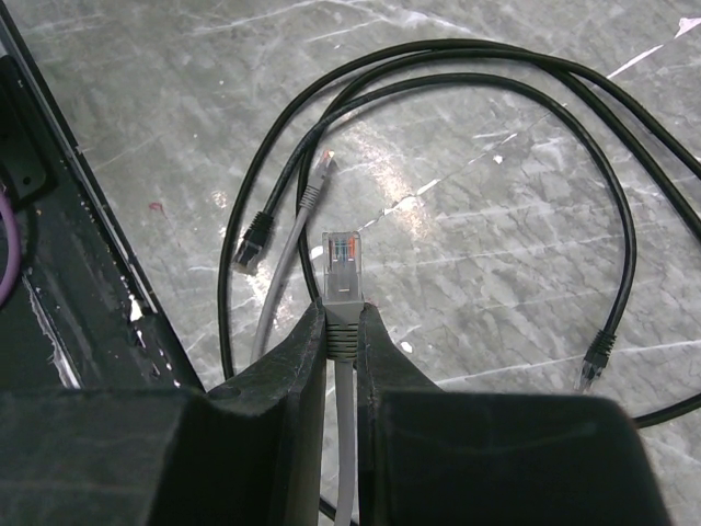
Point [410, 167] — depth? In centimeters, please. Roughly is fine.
30 centimeters
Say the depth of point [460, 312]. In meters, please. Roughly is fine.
0.29 meters
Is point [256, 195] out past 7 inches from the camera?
yes
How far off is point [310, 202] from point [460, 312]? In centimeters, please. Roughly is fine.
13 centimeters
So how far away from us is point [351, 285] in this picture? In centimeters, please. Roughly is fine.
14 centimeters
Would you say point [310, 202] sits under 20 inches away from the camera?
yes
